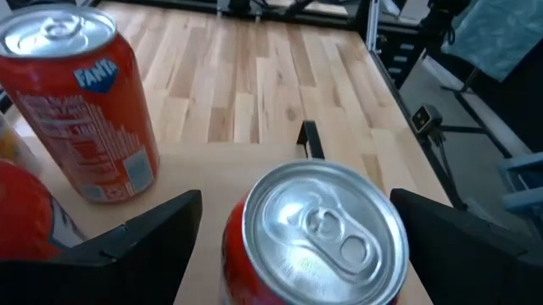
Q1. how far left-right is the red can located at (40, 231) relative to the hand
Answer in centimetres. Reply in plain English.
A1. The TCP must translate sideways to align with the red can located at (40, 231), by 8.9 centimeters left.

